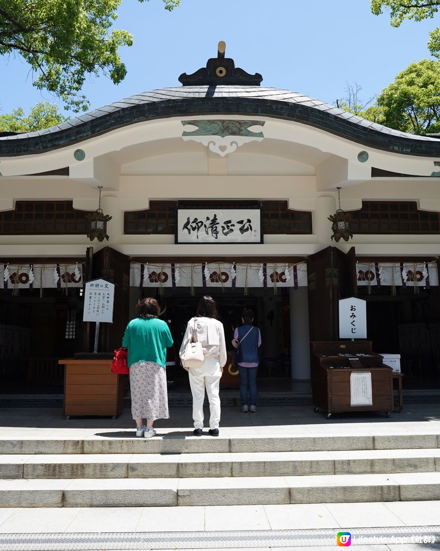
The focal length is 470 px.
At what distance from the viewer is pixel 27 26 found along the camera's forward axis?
42.1ft

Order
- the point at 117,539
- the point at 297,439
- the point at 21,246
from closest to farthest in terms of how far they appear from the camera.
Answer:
the point at 117,539
the point at 297,439
the point at 21,246

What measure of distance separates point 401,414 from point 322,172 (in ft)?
15.1

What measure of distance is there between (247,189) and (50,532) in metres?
6.83

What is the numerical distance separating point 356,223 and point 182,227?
3492 millimetres

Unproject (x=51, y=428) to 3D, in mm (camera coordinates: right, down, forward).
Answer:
(-2329, 2116, 6531)

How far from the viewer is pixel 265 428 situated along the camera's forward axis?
21.4ft

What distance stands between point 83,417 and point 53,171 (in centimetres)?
412

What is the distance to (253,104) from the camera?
292 inches

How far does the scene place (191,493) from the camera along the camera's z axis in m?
4.71

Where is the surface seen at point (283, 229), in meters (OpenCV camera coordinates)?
(1.27, -0.91, 9.41)

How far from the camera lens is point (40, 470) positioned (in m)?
5.17

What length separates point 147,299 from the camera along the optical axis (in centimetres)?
616

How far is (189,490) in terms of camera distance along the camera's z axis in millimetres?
4715

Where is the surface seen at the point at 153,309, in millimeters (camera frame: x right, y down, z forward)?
(-871, 448, 6164)

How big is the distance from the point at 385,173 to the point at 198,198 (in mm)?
3478

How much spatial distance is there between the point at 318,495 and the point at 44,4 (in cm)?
1296

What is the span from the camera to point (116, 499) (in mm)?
4699

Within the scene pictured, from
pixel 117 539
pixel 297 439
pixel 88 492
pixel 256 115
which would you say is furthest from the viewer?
pixel 256 115

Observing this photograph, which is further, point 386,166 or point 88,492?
point 386,166

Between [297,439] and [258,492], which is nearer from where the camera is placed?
[258,492]

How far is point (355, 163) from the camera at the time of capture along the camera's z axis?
26.6 ft

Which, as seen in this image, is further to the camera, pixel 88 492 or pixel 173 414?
pixel 173 414
